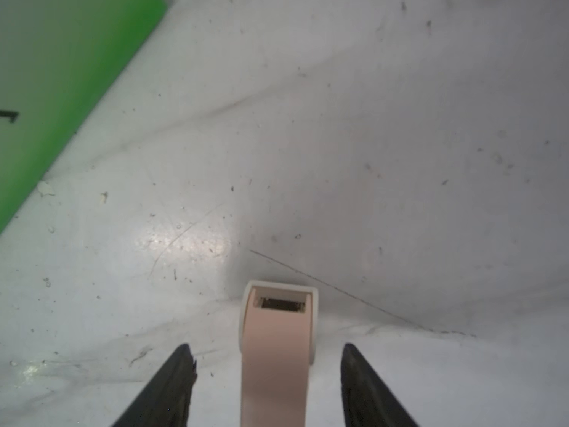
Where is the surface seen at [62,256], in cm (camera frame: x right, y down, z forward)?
(-10.8, 2.0, 11.7)

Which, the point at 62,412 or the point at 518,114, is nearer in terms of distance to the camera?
the point at 518,114

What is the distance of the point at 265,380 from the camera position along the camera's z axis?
0.294ft

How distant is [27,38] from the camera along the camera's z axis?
0.191ft

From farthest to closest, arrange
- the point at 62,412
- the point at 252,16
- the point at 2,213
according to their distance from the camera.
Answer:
the point at 62,412 > the point at 2,213 > the point at 252,16

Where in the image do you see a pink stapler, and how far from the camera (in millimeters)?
(273, 360), 88 millimeters

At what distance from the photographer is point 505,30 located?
8.2 cm

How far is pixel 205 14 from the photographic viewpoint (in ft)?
0.274

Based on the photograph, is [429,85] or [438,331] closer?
[429,85]

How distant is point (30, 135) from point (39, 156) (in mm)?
14

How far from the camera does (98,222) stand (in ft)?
0.360

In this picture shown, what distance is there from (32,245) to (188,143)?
9.7cm

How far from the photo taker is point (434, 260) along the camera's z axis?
0.105 m

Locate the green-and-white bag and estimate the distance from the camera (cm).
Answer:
(29, 83), 6.7 cm

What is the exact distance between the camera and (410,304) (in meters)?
0.112

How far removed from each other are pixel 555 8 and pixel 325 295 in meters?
0.113

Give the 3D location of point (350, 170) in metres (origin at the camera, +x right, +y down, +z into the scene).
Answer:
(0.024, -0.015, 0.097)

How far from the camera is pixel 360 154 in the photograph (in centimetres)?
9.5

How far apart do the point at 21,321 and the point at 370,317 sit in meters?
0.185
